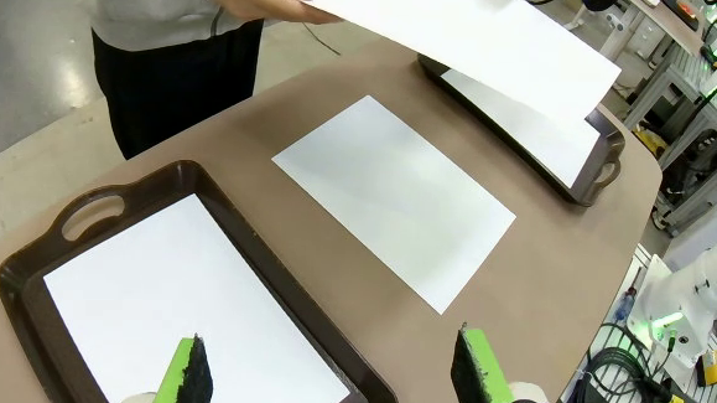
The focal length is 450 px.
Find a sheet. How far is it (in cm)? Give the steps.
Location: (385, 182)
Edges: (323, 124), (478, 266)
Size in pixels = sqrt((478 - 323)^2 + (266 - 124)^2) = 210 px
Actual size: about 29.5 cm
Distance from the camera = focal length * actual size / size in pixels = 450 * 29.5 / 210 = 63.2 cm
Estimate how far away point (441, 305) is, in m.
0.520
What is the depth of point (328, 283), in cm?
51.2
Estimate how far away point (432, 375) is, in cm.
47.1
